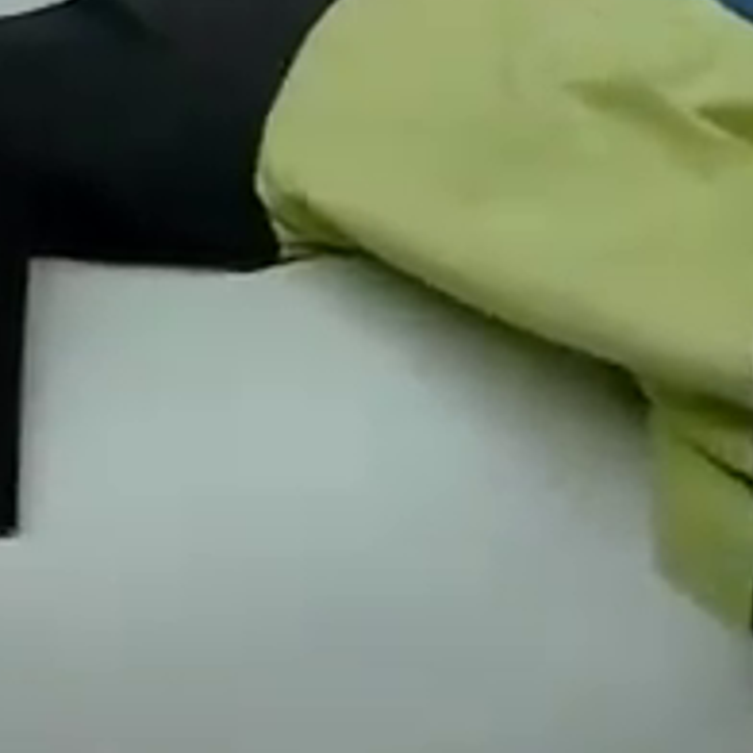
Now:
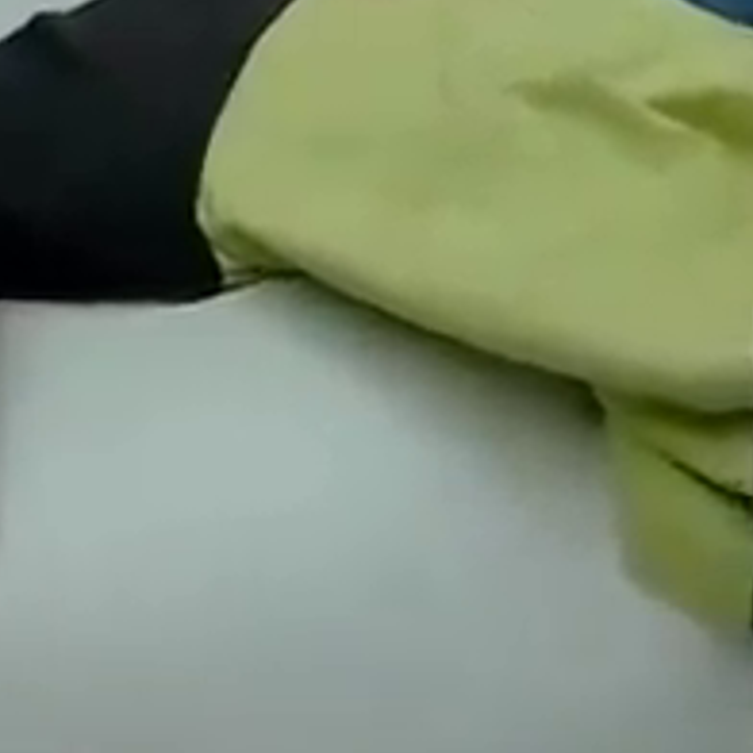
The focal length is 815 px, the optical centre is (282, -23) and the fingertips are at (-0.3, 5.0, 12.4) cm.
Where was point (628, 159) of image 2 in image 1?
[677, 163]
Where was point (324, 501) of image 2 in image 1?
[370, 476]
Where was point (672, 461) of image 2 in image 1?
[710, 457]
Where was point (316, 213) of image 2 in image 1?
[376, 192]
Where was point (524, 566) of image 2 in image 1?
[557, 554]
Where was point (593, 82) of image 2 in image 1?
[647, 87]
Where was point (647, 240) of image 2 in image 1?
[694, 241]
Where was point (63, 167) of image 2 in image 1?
[124, 129]
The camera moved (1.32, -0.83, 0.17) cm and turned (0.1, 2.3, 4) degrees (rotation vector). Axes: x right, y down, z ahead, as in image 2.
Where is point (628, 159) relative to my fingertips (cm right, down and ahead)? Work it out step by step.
In image 1: (677, 163)
Lens distortion: noticeable, but triangulation still works here
Without the rotation = (677, 163) rotated by (-0.1, -2.3, -4) degrees = (649, 135)
Shift in y = 135 - 159 = -24 px
Pixels from centre = 135 - (-23) = 158 px
Depth = (focal length * move down - pixels from centre * move ahead) / shift = (815 * (-0.83) - 158 * 0.17) / (-24) = (-676.45 - 26.86) / (-24) = -703.31 / (-24) = 29.3 cm
Right of the camera: about 13.6 cm
Down from the camera: about 7.1 cm
From the fingertips = (right, down, depth) - fingertips = (13.6, 7.1, 29.3) - (-0.3, 5.0, 12.4) = (13.9, 2.1, 16.9) cm
Is that point where the fingertips would close? no
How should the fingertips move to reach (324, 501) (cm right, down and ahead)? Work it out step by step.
In image 1: (370, 476)
Lens distortion: too large to triangulate
Depth: about 17.7 cm
Right of the camera: about 1.1 cm
Down from the camera: about 13.4 cm
From the fingertips = (right, down, depth) - fingertips = (1.1, 13.4, 17.7) - (-0.3, 5.0, 12.4) = (1.4, 8.4, 5.3) cm
Is that point where the fingertips would close? no
